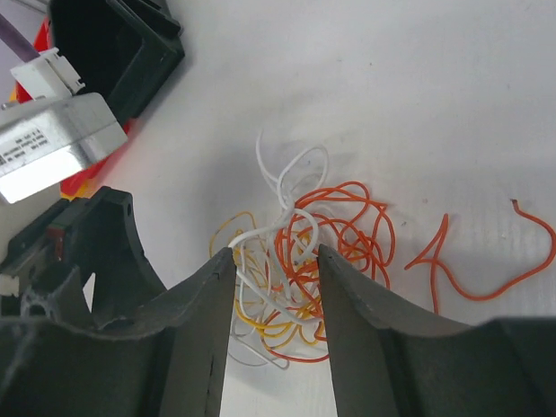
Prompt: How far from the point at (480, 8) is the point at (480, 98)? Measure in m.
Response: About 0.048 m apart.

Prompt: How far from the point at (371, 76) is the point at (377, 263)? Measure in m.
Response: About 0.114 m apart.

Prompt: How far from the point at (179, 209) is the point at (393, 318)? Measure in m.
Response: About 0.283 m apart.

Prompt: I'd like the distance from the camera to the point at (371, 76). Measure in m.
Response: Around 0.216 m.

Prompt: Please report the distance between the lens and the point at (480, 98). Measure in m.
Response: 0.175 m from the camera.

Prompt: Which has the larger distance to the camera, the point at (377, 263) or the point at (179, 209)?
Response: The point at (179, 209).

Prompt: Who's farther from the camera here, the point at (480, 8) or the point at (393, 318)?
Response: The point at (480, 8) is further.

